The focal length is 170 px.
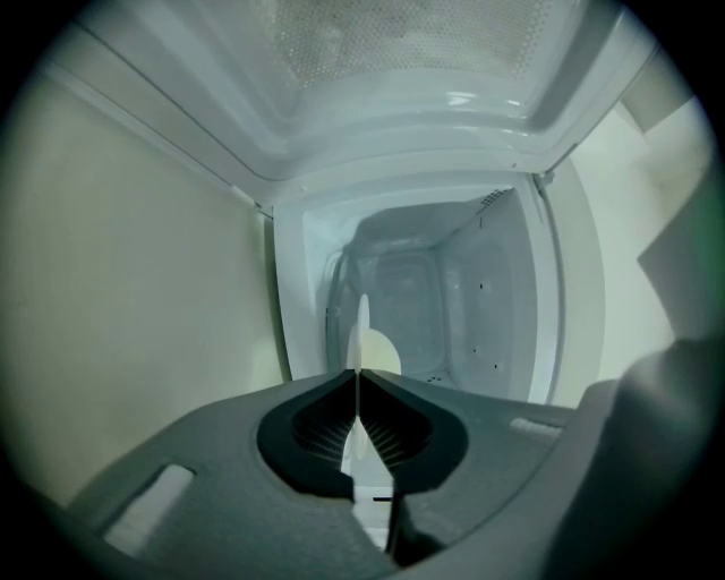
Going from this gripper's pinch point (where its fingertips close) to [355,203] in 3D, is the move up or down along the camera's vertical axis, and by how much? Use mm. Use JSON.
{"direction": "up", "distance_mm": 117}

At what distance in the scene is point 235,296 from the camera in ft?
0.356

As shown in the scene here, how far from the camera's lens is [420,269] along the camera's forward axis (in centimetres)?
35.7

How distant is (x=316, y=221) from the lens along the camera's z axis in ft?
0.454

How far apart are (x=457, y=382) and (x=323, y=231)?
0.366 metres

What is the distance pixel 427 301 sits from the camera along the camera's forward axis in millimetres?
356

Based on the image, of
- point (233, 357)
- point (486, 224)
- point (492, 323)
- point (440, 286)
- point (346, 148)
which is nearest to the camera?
point (346, 148)

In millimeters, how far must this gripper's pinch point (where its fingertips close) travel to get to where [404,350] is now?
284

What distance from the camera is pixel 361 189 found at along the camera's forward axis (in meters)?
0.110

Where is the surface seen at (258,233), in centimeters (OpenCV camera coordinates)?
(-9.1, -4.7, 13.7)

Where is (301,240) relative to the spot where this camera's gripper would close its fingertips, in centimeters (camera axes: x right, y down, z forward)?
(-5.3, -8.8, 1.5)

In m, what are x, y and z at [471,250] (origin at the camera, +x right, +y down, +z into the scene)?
(0.158, -0.050, 0.214)

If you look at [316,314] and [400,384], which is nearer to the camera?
[400,384]

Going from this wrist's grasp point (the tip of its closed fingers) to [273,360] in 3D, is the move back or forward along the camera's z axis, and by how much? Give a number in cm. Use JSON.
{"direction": "forward", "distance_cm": 2.8}

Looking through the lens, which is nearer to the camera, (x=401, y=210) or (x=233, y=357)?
(x=233, y=357)

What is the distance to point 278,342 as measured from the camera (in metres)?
0.147

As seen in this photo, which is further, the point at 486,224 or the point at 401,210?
the point at 401,210

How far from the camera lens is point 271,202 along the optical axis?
11.0cm

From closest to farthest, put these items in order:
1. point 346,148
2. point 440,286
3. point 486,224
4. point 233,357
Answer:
point 346,148 < point 233,357 < point 486,224 < point 440,286

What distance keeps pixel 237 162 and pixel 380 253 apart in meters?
0.306

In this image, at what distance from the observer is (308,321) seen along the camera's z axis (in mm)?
127

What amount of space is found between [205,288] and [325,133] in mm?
113

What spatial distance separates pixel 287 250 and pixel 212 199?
6.7cm

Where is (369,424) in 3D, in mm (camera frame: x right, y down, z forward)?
(6, 89, 92)

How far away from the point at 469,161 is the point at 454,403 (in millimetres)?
140

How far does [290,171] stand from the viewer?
3.42 inches

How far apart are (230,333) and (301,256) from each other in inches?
3.01
